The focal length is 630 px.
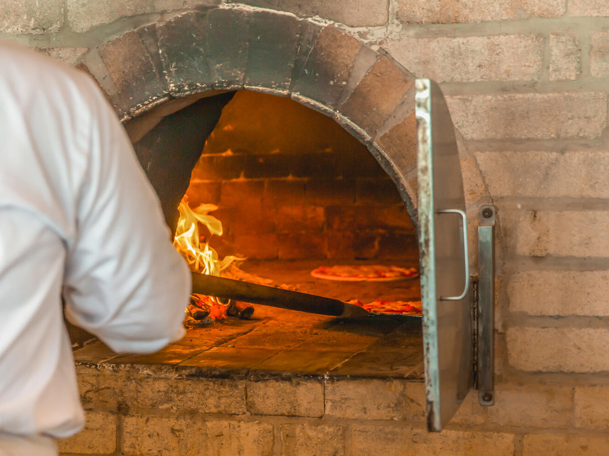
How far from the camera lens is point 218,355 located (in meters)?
2.81

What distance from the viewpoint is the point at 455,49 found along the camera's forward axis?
2333mm

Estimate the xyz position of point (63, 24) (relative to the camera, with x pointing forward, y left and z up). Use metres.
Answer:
(2.66, 1.00, 0.85)

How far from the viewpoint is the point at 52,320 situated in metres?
0.99

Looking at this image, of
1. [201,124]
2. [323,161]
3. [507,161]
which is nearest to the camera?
[507,161]

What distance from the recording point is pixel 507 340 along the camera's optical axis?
2.34 m

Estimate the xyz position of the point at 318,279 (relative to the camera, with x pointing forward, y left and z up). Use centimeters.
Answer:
(448, -10, -37)

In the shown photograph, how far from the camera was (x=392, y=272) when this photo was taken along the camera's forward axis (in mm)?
4533

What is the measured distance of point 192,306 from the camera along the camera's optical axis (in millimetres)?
3638

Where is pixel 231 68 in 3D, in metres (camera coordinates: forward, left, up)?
(2.47, 0.28, 0.62)

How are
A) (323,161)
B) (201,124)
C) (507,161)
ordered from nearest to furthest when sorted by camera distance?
(507,161)
(201,124)
(323,161)

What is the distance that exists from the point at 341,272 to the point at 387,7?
2.43m

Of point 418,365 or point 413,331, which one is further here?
point 413,331

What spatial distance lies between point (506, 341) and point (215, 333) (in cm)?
157

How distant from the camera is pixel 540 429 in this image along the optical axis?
233 centimetres

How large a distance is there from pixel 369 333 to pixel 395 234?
62.6 inches

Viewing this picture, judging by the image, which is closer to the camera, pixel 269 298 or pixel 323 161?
pixel 269 298

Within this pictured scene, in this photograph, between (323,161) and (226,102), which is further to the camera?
(323,161)

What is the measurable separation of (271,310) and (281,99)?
1751mm

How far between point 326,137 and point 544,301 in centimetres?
276

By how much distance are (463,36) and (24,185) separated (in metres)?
1.84

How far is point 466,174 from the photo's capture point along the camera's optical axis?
91.6 inches

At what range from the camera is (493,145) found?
7.59ft
